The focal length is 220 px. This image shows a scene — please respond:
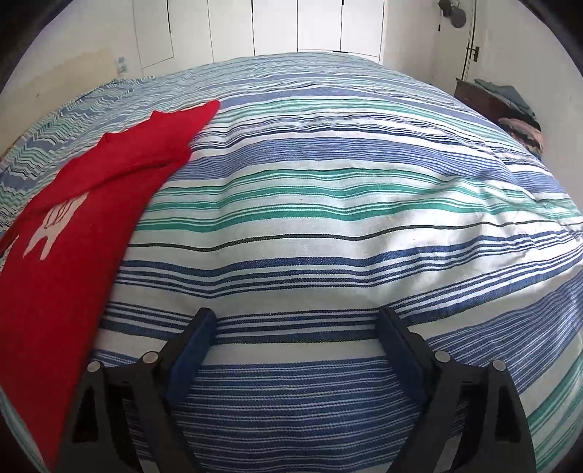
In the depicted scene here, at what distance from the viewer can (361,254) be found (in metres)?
0.115

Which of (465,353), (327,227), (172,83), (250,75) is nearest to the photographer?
(465,353)

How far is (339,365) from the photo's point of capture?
0.082m

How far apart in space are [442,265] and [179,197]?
0.185 m

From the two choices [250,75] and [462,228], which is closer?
[462,228]

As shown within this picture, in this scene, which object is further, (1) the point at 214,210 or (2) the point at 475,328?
(1) the point at 214,210

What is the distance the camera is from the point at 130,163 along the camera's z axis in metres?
0.188

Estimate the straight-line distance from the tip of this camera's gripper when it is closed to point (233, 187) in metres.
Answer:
0.096

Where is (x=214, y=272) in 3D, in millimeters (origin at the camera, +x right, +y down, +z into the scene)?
(-42, 12, 111)

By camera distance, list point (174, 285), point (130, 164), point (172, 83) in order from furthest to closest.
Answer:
point (172, 83) → point (130, 164) → point (174, 285)

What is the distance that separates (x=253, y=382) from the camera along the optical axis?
0.253 feet

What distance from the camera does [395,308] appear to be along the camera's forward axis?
0.096 m

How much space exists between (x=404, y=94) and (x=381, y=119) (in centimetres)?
23.0

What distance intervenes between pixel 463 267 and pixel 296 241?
102 millimetres

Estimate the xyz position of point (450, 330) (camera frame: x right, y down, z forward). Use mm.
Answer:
(77, 40, 85)

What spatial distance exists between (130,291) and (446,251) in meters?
0.188

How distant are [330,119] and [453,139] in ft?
0.575

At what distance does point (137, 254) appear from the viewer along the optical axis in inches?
4.66

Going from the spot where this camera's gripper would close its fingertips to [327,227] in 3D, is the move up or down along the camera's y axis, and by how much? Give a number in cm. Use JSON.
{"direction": "up", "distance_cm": 4.9}

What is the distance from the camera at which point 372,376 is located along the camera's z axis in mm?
78

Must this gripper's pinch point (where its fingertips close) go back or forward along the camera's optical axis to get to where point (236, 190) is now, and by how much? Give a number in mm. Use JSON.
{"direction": "forward", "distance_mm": 23}

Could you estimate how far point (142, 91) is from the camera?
0.684 meters

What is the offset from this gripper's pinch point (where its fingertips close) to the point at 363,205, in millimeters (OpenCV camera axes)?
(43, -65, 9)

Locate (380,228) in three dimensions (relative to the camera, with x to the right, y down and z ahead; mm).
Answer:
(51, -12, 126)

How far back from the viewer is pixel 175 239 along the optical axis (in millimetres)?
125

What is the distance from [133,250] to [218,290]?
73 millimetres

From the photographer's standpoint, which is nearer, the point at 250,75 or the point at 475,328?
the point at 475,328
